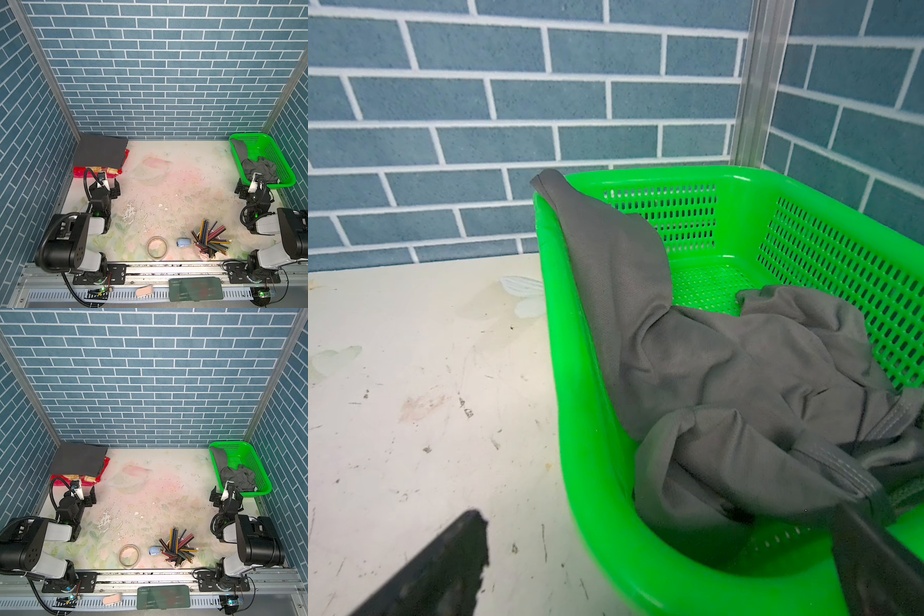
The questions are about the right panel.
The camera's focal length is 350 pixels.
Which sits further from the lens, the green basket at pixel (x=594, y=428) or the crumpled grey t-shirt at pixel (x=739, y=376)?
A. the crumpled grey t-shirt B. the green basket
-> A
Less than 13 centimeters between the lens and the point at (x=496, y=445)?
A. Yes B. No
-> B
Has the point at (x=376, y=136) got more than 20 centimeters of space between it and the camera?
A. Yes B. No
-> A
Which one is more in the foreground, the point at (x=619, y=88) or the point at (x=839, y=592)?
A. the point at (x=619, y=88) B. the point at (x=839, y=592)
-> B
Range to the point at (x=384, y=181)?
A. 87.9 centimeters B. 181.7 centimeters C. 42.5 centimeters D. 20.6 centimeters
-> C
